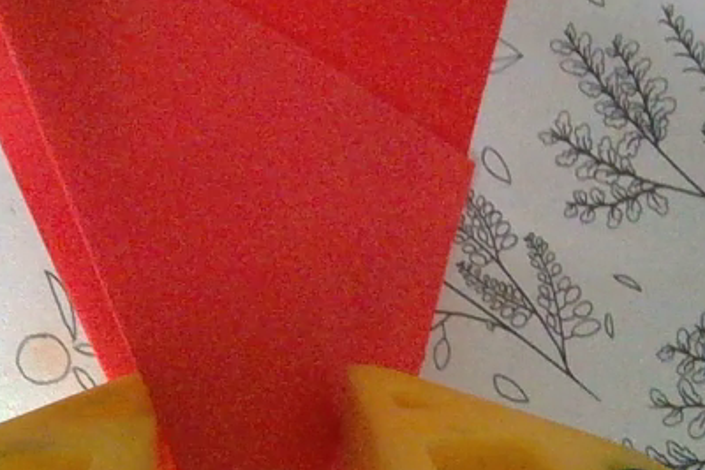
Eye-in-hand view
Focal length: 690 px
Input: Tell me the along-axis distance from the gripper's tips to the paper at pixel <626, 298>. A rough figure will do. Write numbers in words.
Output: one inch
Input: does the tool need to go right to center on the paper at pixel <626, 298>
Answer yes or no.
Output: yes
